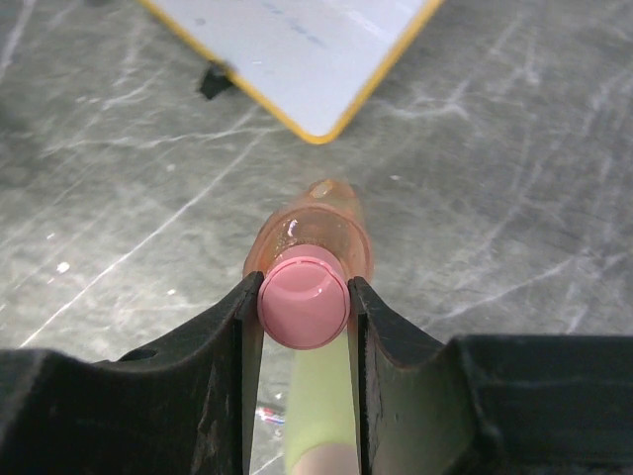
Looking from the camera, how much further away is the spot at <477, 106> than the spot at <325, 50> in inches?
2.4
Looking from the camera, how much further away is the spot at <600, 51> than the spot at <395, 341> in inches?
9.3
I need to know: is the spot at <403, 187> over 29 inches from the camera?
No
